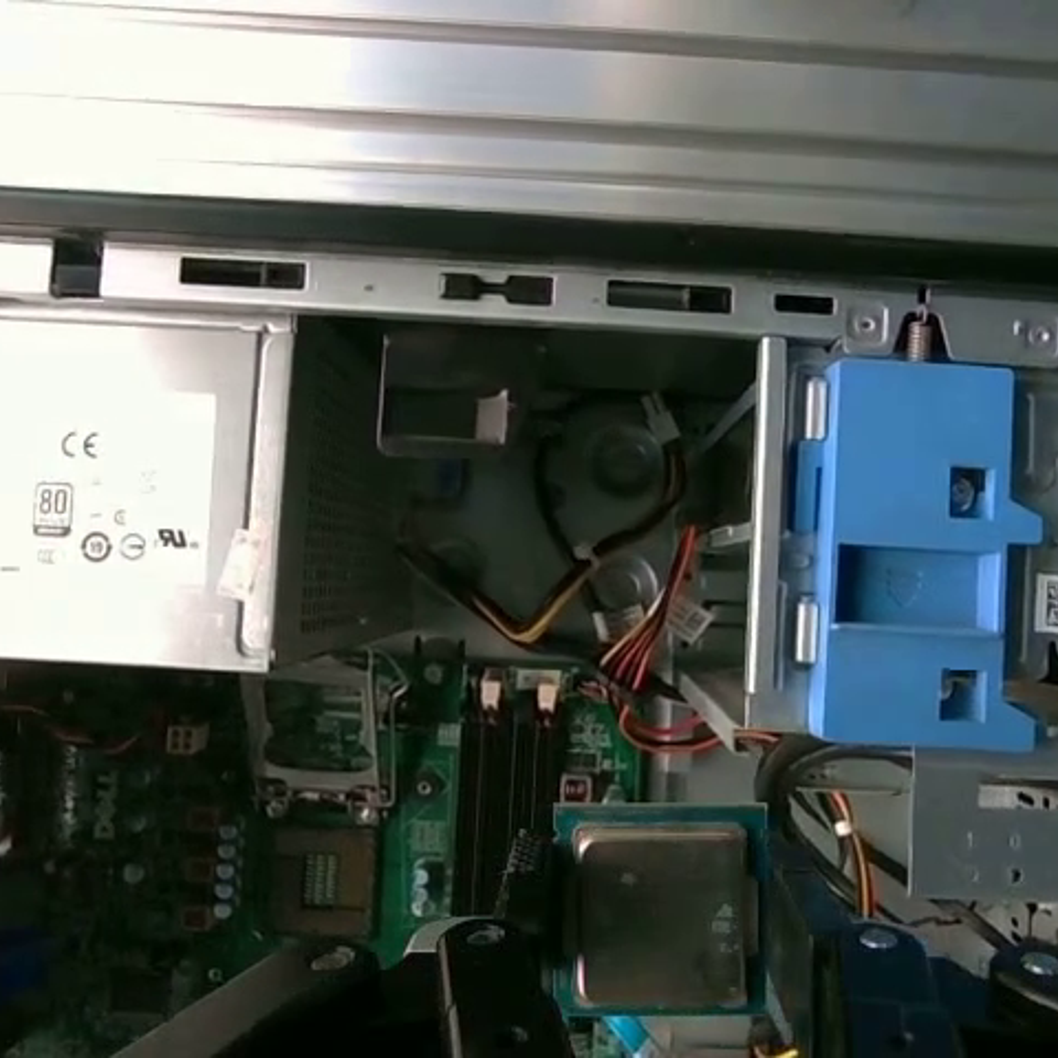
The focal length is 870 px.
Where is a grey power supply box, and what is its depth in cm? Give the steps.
Location: (128, 490)
Endpoints: (148, 665), (153, 317)
Size in pixels = sqrt((153 - 148)^2 + (665 - 317)^2) = 348 px
Actual size: about 7.8 cm
Depth = focal length * actual size / size in pixels = 870 * 7.8 / 348 = 19.5 cm
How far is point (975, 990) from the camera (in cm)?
10.7
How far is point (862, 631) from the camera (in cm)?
18.2
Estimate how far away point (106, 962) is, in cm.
32.5
